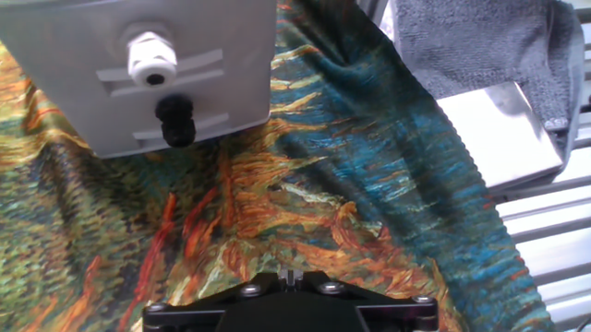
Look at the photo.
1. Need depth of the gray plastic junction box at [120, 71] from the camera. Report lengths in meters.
0.282
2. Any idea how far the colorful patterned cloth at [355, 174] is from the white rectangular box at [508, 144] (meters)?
0.157
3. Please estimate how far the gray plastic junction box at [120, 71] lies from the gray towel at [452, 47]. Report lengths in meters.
0.337
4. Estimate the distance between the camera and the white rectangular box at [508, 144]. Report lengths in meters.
0.417
